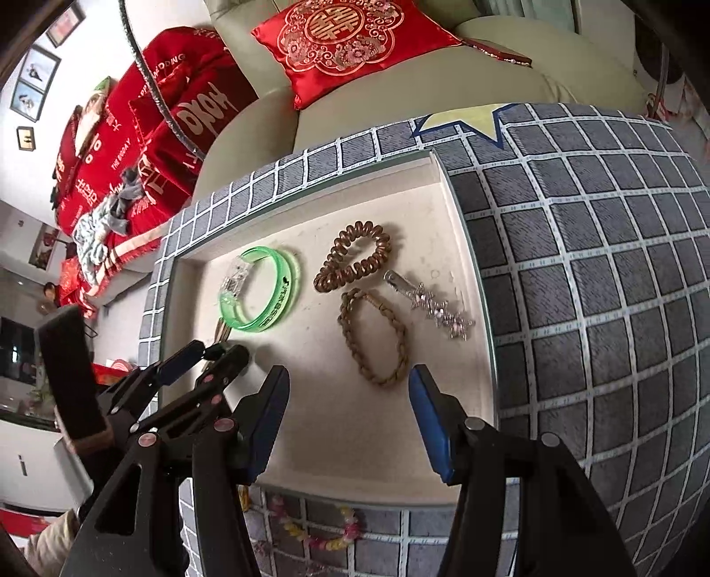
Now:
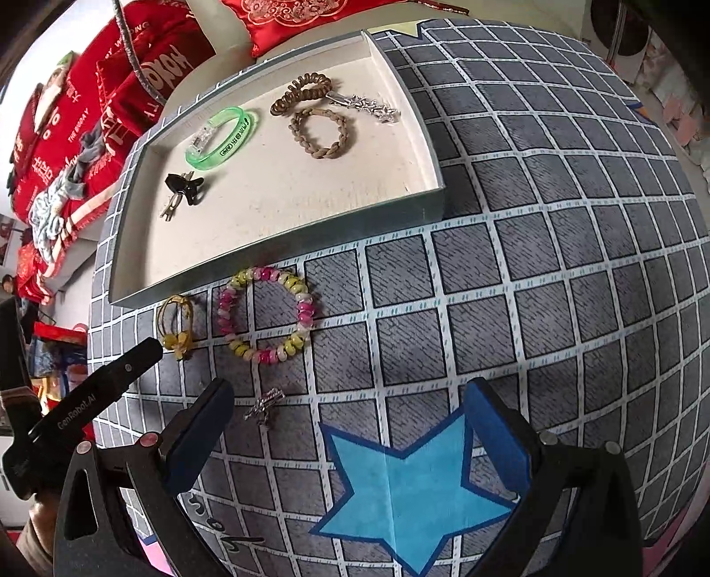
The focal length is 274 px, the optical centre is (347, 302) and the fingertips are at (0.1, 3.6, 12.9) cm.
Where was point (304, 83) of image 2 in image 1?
[355, 236]
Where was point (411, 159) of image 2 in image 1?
[476, 409]
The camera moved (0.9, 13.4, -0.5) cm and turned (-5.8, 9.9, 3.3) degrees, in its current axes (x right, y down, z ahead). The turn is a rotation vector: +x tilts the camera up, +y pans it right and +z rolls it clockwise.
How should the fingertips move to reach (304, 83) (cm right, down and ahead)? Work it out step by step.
In image 1: (355, 236)
Lens distortion: too large to triangulate
Estimated depth: about 18.5 cm
Right of the camera: about -3.9 cm
Down from the camera: about -19.7 cm
From the fingertips = (right, down, depth) - fingertips = (-3.9, -19.7, 18.5) - (0.1, 3.6, 12.9) = (-4.0, -23.3, 5.6) cm
Is that point where the fingertips would close? no
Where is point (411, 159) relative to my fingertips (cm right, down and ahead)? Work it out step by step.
In image 1: (476, 409)
Lens distortion: too large to triangulate
Estimated depth: about 15.7 cm
Right of the camera: about 4.1 cm
Down from the camera: about -9.3 cm
From the fingertips = (right, down, depth) - fingertips = (4.1, -9.3, 15.7) - (0.1, 3.6, 12.9) = (4.0, -12.9, 2.8) cm
Is that point where the fingertips would close? no
